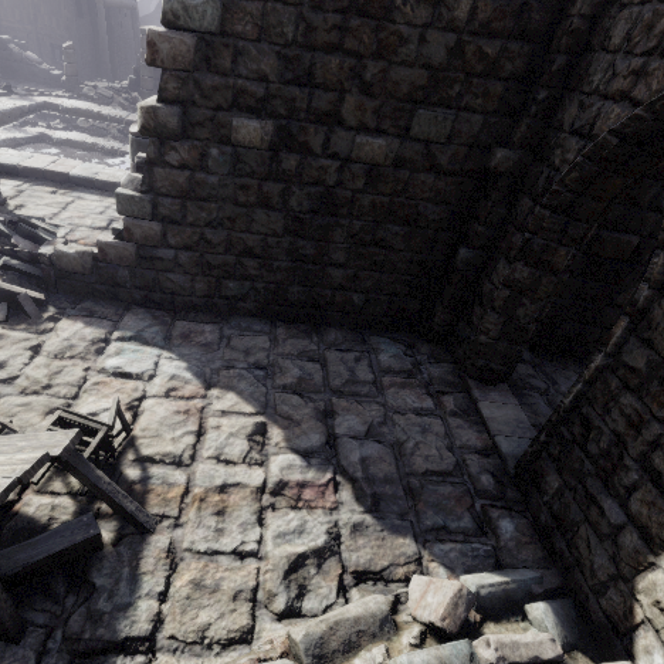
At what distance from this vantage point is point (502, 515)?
5.43 m

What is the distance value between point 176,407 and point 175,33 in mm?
4728

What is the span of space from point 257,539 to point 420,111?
579cm

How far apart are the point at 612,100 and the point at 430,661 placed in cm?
572

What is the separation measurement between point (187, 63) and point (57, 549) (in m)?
5.83

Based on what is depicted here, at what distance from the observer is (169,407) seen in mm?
5773

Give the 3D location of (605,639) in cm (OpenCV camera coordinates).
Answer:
(246, 281, 423)

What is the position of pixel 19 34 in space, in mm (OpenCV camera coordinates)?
(-19610, -18444, 27670)

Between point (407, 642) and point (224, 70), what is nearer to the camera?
point (407, 642)

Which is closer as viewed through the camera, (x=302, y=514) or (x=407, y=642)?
(x=407, y=642)

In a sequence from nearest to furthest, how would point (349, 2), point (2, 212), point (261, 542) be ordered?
point (261, 542) → point (349, 2) → point (2, 212)

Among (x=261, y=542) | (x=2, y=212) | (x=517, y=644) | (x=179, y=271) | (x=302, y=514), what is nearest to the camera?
(x=517, y=644)

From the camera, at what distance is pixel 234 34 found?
19.3 ft

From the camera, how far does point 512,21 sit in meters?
6.04

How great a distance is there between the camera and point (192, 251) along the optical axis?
23.9 feet

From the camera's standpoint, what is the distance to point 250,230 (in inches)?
284

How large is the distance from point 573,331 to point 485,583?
19.3ft

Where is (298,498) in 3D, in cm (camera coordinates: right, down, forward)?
(-40, 190, 501)

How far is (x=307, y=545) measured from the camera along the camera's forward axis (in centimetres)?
455

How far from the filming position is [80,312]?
7.07m

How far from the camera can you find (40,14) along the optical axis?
27.2 meters

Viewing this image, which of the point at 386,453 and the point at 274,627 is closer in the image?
the point at 274,627

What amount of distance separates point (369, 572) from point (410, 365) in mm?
3774
